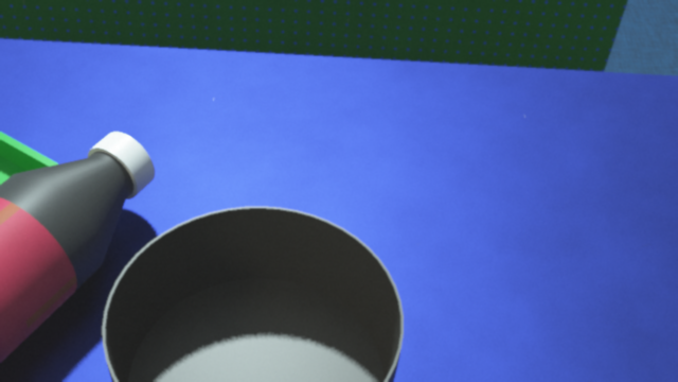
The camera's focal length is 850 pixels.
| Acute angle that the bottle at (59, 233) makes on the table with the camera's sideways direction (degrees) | 60° |
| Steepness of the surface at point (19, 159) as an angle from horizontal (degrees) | 89° |
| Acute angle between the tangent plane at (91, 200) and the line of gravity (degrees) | 40° |
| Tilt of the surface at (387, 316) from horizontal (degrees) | 87° |
